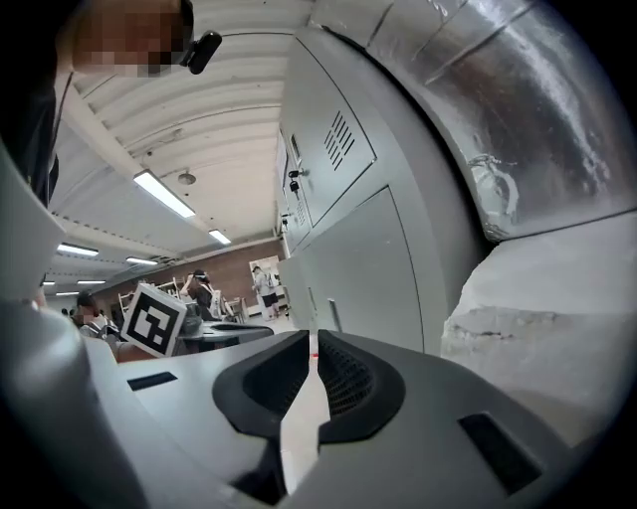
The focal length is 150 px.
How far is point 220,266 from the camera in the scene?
172.89 inches

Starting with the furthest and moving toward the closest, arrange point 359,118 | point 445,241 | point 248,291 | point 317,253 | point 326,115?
point 248,291 > point 317,253 > point 326,115 > point 359,118 > point 445,241

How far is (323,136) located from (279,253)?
195.17 inches

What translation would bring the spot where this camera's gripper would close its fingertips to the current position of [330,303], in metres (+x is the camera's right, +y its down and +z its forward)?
(0.044, 0.074, 0.269)

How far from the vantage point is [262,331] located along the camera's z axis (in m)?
0.195

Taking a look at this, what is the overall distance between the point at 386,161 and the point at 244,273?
16.858 feet

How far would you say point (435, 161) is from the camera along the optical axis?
113 millimetres

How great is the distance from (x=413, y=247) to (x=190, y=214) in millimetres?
2782

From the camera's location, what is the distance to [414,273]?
0.126 m

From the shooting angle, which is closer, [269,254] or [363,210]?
[363,210]

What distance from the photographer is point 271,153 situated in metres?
1.786

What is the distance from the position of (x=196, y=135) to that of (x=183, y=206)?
1009 millimetres

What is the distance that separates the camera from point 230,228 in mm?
3803

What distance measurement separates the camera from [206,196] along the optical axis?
2.156m

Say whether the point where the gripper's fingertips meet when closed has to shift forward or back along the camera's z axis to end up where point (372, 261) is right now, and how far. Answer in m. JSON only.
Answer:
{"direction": "forward", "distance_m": 0.077}

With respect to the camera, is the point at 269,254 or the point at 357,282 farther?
the point at 269,254

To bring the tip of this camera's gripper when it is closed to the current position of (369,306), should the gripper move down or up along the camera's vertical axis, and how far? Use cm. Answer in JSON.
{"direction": "down", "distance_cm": 2.5}

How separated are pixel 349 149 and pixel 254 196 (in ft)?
9.960

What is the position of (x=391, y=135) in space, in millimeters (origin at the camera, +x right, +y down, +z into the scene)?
(68, -107, 106)

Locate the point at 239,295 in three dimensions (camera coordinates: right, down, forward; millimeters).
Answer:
(-2502, 1346, 4499)

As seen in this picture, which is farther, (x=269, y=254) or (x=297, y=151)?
(x=269, y=254)

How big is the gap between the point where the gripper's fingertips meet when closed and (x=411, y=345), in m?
0.129

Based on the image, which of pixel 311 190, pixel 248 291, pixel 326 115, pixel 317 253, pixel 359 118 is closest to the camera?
pixel 359 118

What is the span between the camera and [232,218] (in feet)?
10.760

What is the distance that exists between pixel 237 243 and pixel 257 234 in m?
0.725

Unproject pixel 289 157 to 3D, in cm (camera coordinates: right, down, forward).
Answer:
(-8.8, -31.2, 43.2)

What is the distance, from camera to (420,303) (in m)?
0.123
